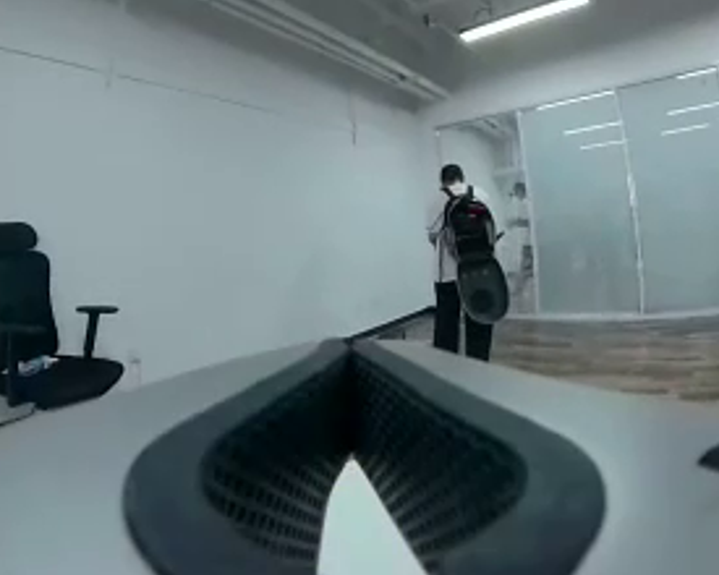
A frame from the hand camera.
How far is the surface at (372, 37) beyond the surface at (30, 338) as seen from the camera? 1.82 meters
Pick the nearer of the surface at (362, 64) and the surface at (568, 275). the surface at (362, 64)
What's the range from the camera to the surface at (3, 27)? 1.31 meters
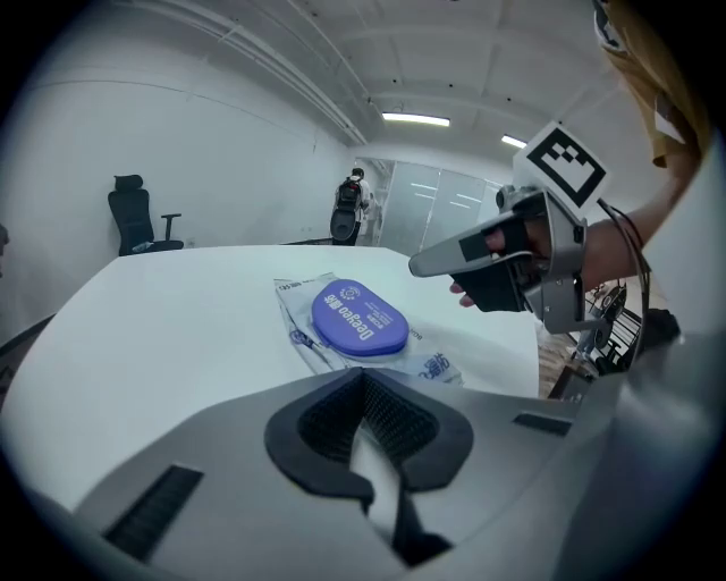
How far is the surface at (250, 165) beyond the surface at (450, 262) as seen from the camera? 1.70 meters
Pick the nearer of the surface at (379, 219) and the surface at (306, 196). the surface at (306, 196)
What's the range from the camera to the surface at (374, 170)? 3.72 meters
